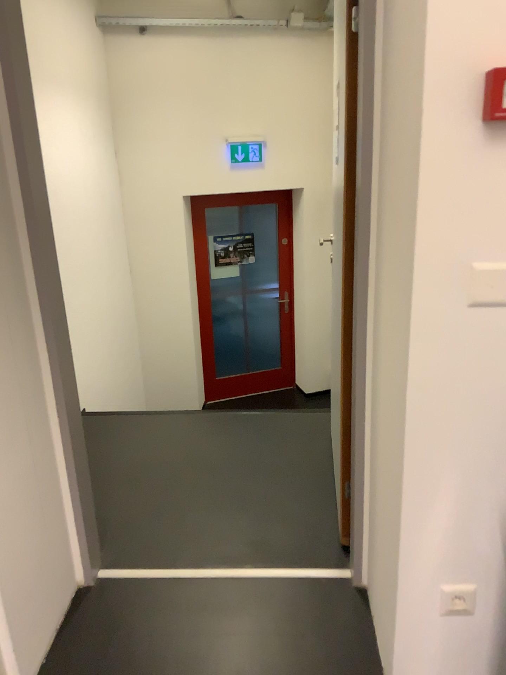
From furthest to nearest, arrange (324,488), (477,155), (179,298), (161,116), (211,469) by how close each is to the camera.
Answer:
(179,298) > (161,116) > (211,469) > (324,488) > (477,155)

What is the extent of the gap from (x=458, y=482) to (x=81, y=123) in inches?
132

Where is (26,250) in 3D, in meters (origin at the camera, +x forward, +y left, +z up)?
(1.55, 0.63, 0.22)

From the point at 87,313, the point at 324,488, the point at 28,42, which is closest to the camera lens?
the point at 324,488

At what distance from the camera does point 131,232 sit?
4.71m

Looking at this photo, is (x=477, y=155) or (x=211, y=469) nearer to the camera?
(x=477, y=155)

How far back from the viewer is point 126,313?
15.0 feet

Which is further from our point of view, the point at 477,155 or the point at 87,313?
the point at 87,313

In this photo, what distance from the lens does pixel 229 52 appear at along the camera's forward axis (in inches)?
180

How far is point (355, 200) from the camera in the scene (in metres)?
1.69

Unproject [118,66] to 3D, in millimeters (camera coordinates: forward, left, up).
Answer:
(4312, 1031, 2043)

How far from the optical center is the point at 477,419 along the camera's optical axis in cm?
120

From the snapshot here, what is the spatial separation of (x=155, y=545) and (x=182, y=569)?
0.17m

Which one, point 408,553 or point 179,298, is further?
point 179,298

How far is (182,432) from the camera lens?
117 inches

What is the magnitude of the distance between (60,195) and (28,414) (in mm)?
2034

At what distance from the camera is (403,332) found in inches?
47.9

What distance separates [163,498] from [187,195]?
3004mm

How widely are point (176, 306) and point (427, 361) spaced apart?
12.9 ft

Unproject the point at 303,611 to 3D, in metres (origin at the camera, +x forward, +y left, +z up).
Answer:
(1.78, -0.16, -0.90)

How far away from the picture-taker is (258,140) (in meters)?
4.85

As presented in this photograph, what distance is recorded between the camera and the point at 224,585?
1910mm

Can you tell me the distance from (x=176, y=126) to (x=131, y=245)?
1047mm
